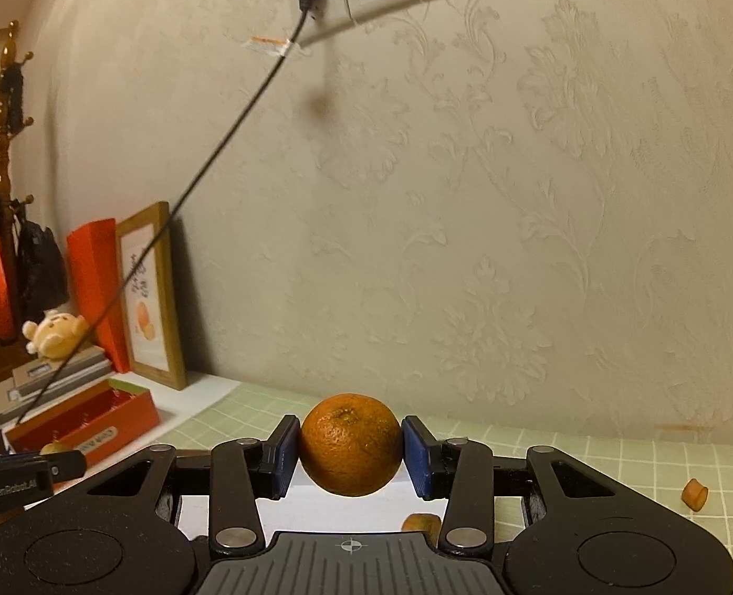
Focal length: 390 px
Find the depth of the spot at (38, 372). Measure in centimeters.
Depth: 66.7 cm.
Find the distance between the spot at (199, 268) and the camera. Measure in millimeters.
Roughly 657 mm from the viewpoint.
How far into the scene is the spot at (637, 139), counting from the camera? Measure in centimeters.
27.8 cm or so.
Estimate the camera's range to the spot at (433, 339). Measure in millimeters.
Roughly 450 mm from the viewpoint.
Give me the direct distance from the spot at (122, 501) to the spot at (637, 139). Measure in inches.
Looks like 16.3 in.
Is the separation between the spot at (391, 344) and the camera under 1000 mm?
Yes
